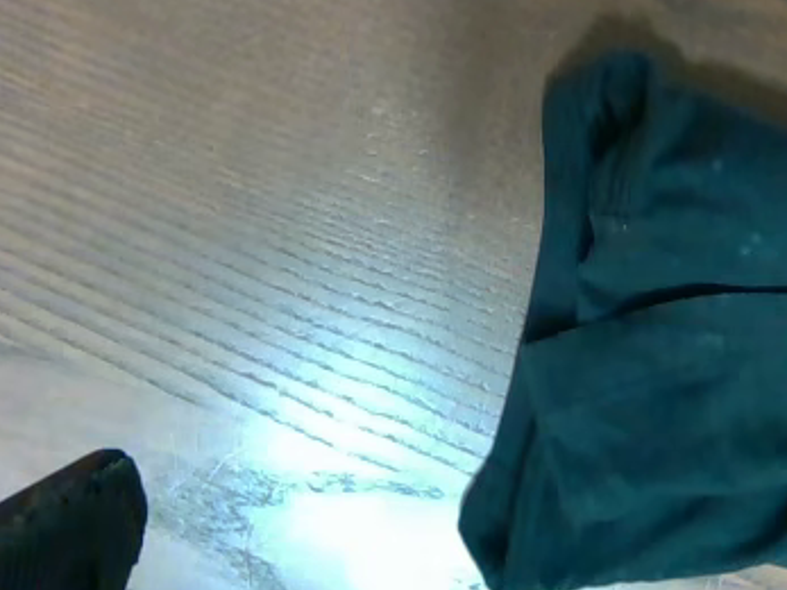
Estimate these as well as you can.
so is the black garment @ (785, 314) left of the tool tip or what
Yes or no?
No.

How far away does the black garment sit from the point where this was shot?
24.7 cm.

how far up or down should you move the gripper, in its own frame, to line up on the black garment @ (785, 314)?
Down by 6.3 cm.

